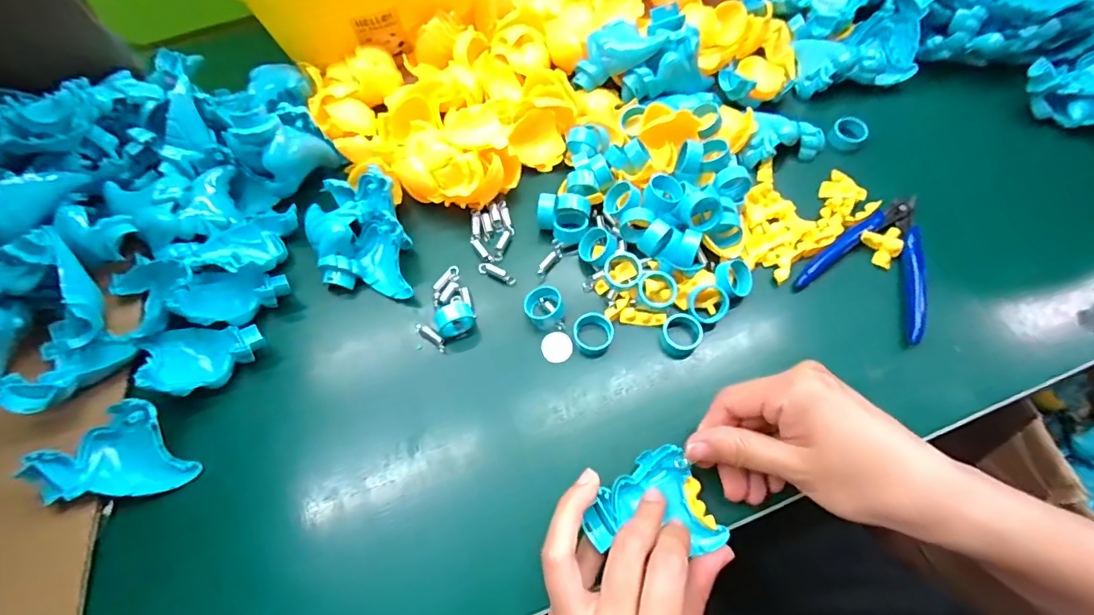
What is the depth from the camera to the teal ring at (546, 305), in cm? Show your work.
Edges: (543, 284), (543, 330)
Actual span parallel to the image plane ≈ 3.1 cm
Span in the image = 330 − 284 = 46 px
Focal length ≈ 490 px
Distance = focal length × actual span / span in the image = 490 × 3.1 / 46 = 33.0 cm
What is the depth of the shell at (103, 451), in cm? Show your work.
Edges: (18, 478), (151, 402)
Actual span parallel to the image plane ≈ 8.9 cm
Span in the image = √((151 − 18)² + (478 − 402)²) = 153 px
Distance = focal length × actual span / span in the image = 490 × 8.9 / 153 = 28.5 cm
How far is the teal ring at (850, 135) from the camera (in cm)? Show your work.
Edges: (827, 133), (869, 133)
Actual span parallel to the image plane ≈ 3.3 cm
Span in the image = 869 − 827 = 42 px
Distance = focal length × actual span / span in the image = 490 × 3.3 / 42 = 38.5 cm
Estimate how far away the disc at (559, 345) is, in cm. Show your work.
Edges: (540, 347), (573, 347)
Actual span parallel to the image plane ≈ 2.2 cm
Span in the image = 573 − 540 = 33 px
Distance = focal length × actual span / span in the image = 490 × 2.2 / 33 = 32.7 cm
